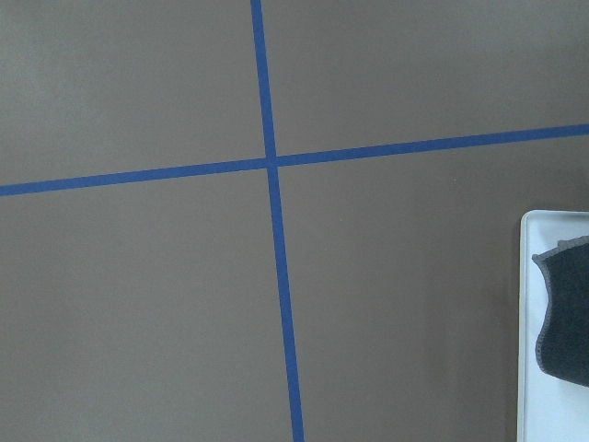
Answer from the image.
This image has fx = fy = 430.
**Question:** I want to know how far the surface at (345, 133) is from the surface at (400, 403). Use mm.
**Answer:** 252 millimetres.

**Question:** What's the distance to the surface at (575, 296) from the camera position (mm)?
**Answer:** 324 millimetres.

**Question:** Check whether the distance from the camera to the surface at (479, 228) is below 200 millimetres. Reply YES or NO.
**Answer:** NO.

**Question:** Give me the depth of the surface at (89, 214). Use mm.
**Answer:** 404 millimetres.

**Question:** Estimate the camera's range to the surface at (345, 133). Use mm.
**Answer:** 402 millimetres.

